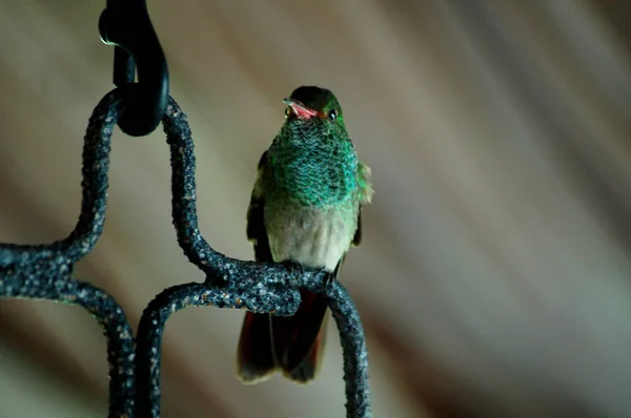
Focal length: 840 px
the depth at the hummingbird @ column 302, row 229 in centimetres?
Approximately 23.1 cm.
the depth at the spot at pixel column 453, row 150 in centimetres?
Approximately 28.1 cm.
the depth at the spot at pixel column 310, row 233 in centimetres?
Approximately 23.2 cm.
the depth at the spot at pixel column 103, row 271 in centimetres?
Approximately 25.0 cm.
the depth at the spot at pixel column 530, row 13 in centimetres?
Approximately 27.3 cm.
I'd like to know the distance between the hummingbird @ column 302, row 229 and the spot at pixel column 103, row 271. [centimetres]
Around 6.4 cm, point to point.
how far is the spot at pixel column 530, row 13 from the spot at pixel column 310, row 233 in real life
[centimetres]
My estimate is 10.9 cm.
